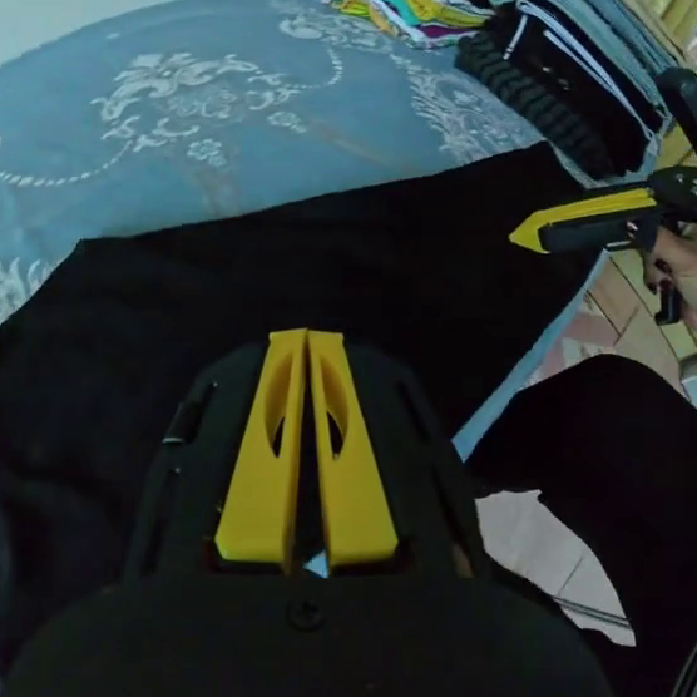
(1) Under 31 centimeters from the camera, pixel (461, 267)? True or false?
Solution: False
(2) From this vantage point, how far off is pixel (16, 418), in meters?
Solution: The camera is 0.233 meters from pixel (16, 418).
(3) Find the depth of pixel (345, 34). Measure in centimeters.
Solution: I'd say 67.4 centimeters.
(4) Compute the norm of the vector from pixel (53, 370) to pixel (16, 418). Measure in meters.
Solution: It comes to 0.061 meters.
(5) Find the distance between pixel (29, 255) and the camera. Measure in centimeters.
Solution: The depth is 31.1 centimeters.
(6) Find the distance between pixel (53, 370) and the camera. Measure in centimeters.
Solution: The depth is 26.1 centimeters.
